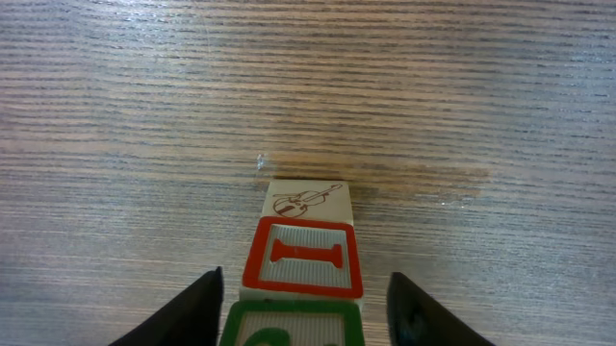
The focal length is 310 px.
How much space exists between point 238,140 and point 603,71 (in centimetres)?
12.8

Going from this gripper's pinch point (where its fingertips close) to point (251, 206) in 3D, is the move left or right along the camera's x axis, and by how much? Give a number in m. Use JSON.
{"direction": "left", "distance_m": 0.023}

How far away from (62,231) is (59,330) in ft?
0.251

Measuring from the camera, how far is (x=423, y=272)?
146mm

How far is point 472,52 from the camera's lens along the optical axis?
0.103m

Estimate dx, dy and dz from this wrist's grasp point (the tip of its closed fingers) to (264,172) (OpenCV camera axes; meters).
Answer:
(-0.016, -0.035, 0.032)

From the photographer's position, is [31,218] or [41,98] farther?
[31,218]

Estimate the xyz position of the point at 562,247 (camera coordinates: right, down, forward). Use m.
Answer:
(0.113, 0.033, 0.136)

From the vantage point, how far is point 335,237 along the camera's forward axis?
3.57 inches

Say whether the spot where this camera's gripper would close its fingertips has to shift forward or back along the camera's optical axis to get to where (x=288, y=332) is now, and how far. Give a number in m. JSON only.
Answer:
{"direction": "back", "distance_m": 0.030}

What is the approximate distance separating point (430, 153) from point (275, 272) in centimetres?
7.6

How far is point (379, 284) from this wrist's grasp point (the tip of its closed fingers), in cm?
6.9

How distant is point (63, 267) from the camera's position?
0.155m

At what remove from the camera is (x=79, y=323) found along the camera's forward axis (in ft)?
0.573

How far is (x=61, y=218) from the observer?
0.142 m

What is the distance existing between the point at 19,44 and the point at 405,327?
0.505 feet

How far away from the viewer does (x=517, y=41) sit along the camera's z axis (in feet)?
0.330

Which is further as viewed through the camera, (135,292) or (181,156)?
(135,292)

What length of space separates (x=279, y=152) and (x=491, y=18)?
0.275 feet

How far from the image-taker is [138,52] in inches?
4.25

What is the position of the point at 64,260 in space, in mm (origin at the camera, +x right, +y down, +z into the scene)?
(-120, 44, 153)

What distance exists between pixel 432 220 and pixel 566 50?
2.96 inches

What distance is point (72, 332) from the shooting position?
17.8 cm

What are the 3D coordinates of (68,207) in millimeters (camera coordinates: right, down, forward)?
(-106, 16, 139)
